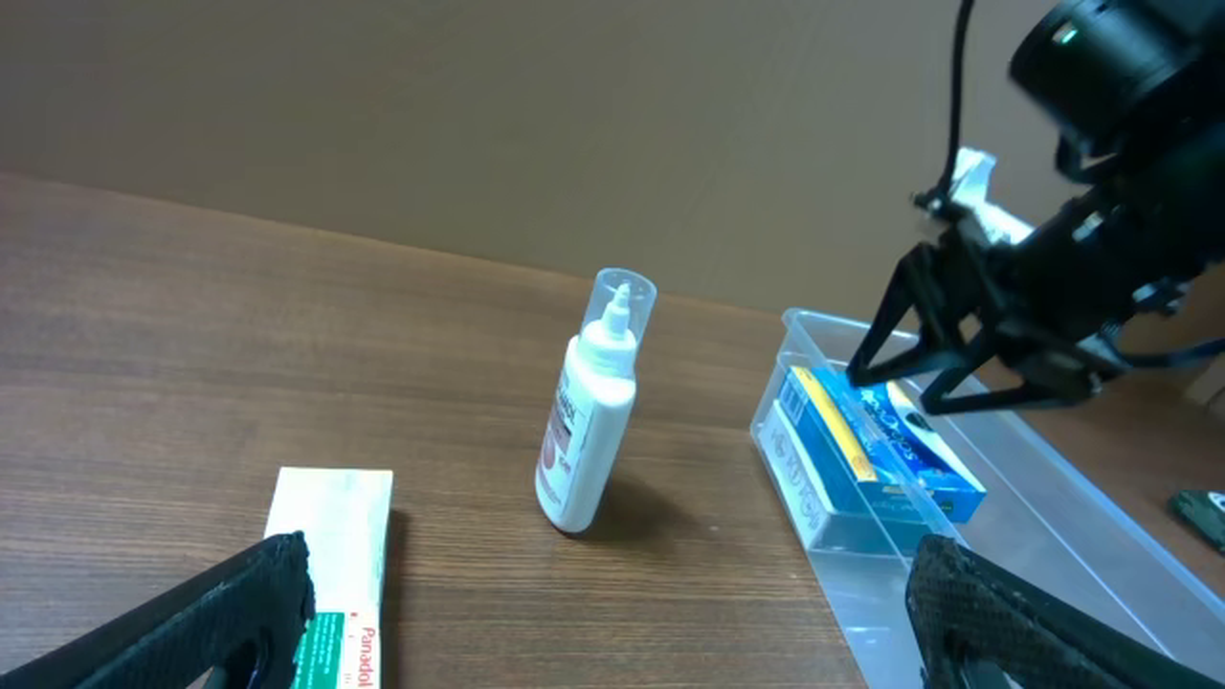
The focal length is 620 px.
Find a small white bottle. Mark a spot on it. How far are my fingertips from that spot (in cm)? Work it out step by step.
Where the fingertips would meet: pixel (608, 566), depth ~ 9.5 cm
Small white bottle: pixel (598, 389), depth ~ 28.8 cm
Ahead = object depth - fingertip depth = 28.8 - 9.5 = 19.3 cm
Right of the fingertips ~ -0.7 cm
Down from the fingertips ~ -1.4 cm
Total distance = sqrt(ahead**2 + right**2 + down**2) = sqrt(19.3**2 + (-0.7)**2 + (-1.4)**2) = 19.4 cm
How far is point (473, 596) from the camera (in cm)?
28.4
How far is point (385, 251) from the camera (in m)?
0.557
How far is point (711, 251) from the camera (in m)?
0.630
